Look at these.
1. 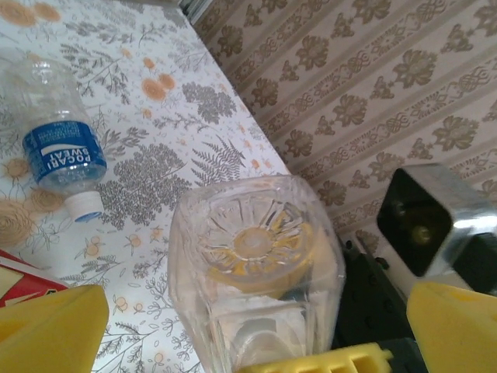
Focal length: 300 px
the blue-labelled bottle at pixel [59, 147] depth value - 267mm
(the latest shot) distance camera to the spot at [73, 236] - 300mm
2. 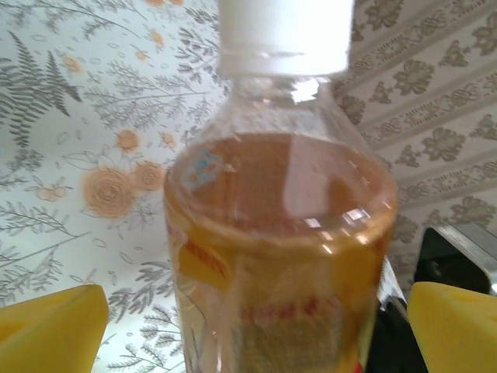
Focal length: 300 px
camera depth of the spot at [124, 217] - 261mm
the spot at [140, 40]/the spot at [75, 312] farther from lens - the spot at [140, 40]
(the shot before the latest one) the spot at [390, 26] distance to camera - 529mm
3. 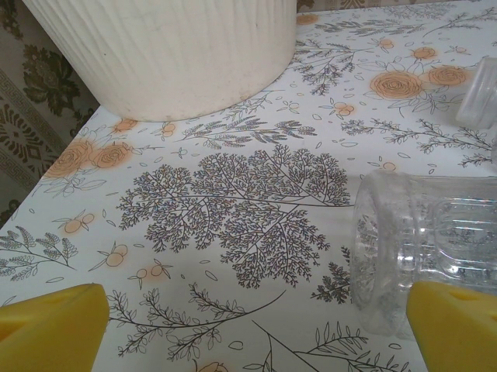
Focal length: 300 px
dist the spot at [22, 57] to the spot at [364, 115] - 318mm
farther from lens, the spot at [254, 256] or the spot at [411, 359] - the spot at [254, 256]
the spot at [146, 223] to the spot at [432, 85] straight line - 243mm
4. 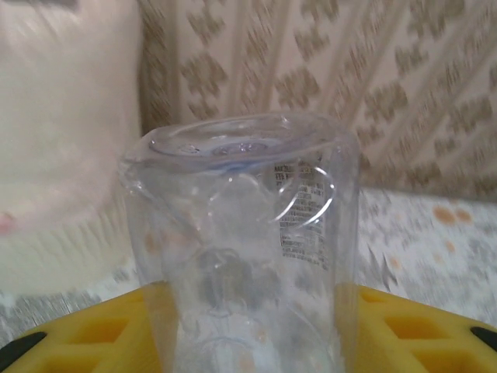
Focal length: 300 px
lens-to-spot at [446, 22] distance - 381mm
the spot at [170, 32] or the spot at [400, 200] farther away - the spot at [400, 200]
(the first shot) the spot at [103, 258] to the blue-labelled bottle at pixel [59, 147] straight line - 119mm
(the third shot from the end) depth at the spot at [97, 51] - 292mm
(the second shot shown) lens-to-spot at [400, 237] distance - 655mm
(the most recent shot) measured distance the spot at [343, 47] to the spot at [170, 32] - 235mm
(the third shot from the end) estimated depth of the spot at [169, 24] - 375mm
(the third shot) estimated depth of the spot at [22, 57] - 286mm
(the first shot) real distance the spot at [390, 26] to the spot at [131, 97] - 458mm
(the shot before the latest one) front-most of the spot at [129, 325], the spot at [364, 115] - the spot at [129, 325]
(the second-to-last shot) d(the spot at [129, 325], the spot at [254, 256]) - 75mm
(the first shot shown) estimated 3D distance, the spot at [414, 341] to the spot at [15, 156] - 359mm
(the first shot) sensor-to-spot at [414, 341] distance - 134mm
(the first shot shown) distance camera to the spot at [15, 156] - 295mm
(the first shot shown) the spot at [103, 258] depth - 312mm
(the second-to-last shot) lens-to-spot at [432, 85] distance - 241mm
